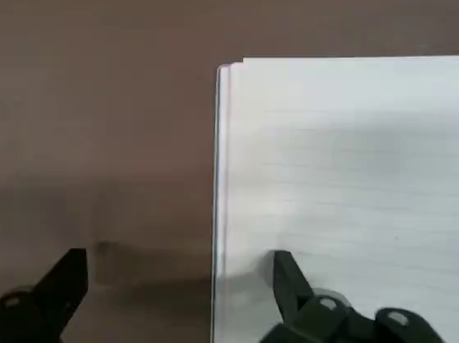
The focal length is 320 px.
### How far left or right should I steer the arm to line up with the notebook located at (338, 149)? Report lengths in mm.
Probably 70 millimetres right.

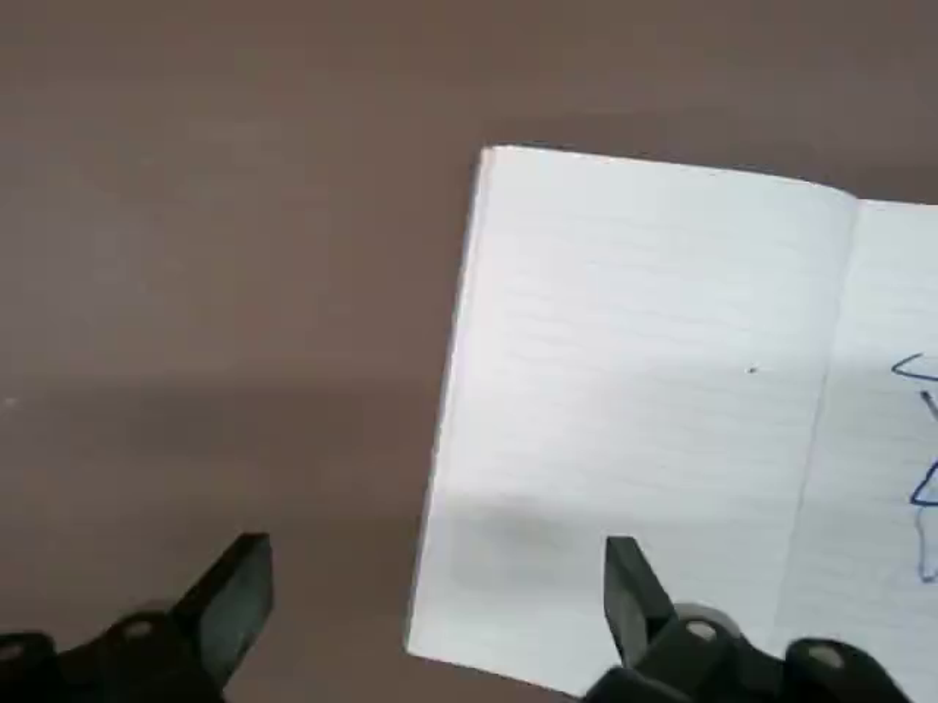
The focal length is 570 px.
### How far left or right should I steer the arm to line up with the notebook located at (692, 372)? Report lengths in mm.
Probably 92 millimetres right.

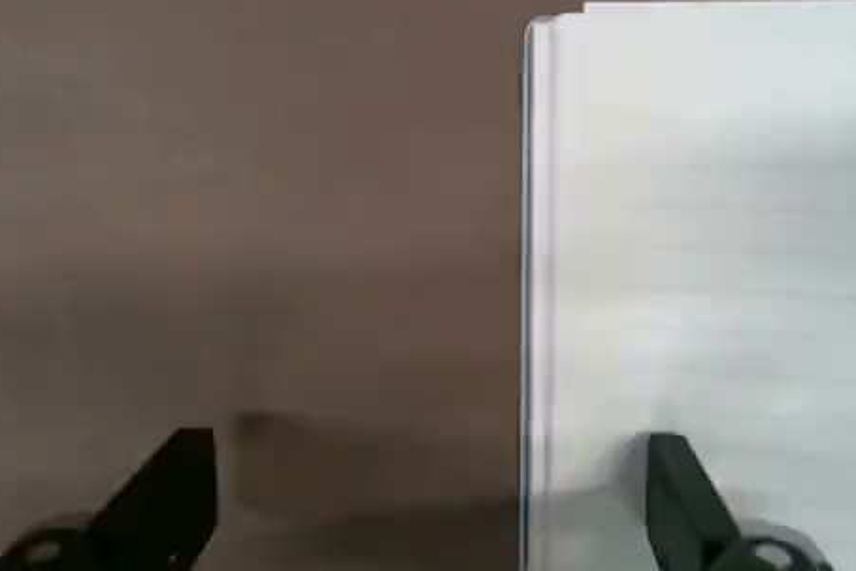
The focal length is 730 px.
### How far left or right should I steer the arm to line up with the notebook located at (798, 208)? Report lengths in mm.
Probably 70 millimetres right.

